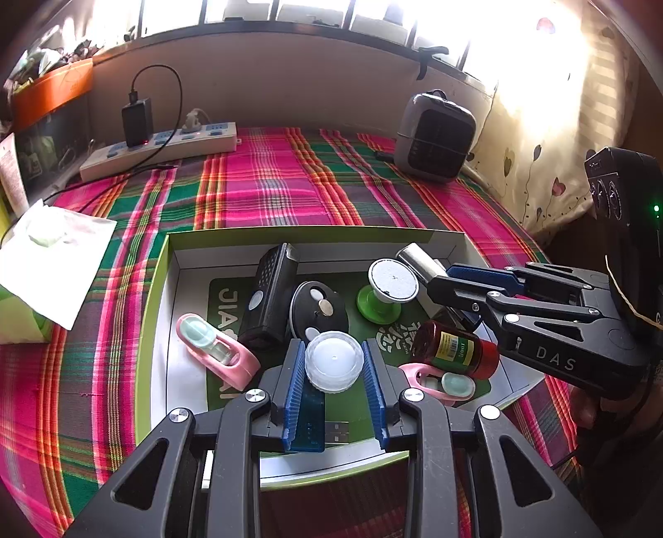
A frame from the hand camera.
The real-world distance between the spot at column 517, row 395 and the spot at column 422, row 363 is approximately 8 cm.
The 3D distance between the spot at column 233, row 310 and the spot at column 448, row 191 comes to 36 cm.
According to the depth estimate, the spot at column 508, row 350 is 9 cm from the camera.
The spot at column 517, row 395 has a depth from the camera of 12 cm.
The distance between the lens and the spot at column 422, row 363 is 14 cm.
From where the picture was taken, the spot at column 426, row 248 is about 21 cm away.
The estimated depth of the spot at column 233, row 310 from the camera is 16 cm.
